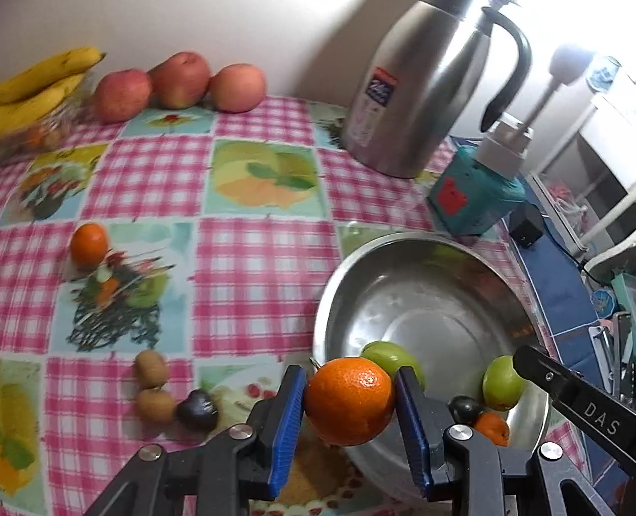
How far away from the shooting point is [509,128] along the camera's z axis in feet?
0.784

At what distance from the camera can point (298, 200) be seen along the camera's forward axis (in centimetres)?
30.1

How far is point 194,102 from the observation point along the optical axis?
35.4cm

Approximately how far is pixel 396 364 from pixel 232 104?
1.163 feet

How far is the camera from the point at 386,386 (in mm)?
102

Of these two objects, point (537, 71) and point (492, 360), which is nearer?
point (492, 360)

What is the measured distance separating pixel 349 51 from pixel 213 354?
43.0cm

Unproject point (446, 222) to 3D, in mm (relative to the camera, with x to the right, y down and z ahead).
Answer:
(150, -45, 342)

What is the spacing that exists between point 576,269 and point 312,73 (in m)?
0.553

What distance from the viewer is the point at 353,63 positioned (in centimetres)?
39.8

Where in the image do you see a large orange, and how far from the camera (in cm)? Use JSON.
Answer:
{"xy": [348, 400], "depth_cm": 9.6}

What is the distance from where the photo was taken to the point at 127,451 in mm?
143

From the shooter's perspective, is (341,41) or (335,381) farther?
(341,41)

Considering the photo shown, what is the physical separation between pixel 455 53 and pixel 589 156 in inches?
26.25

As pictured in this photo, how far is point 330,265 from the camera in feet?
0.880

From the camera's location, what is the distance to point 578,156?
56.1 cm

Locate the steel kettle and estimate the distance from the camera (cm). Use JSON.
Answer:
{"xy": [421, 89], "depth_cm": 28.2}

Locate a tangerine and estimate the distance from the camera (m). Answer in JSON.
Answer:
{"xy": [87, 244], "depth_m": 0.189}

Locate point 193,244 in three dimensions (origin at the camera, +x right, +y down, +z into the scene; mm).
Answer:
(-104, -13, 244)

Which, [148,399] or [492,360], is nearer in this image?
[148,399]

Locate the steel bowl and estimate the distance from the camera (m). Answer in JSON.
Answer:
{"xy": [421, 260], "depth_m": 0.278}

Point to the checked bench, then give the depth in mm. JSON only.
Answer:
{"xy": [260, 260], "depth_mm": 252}
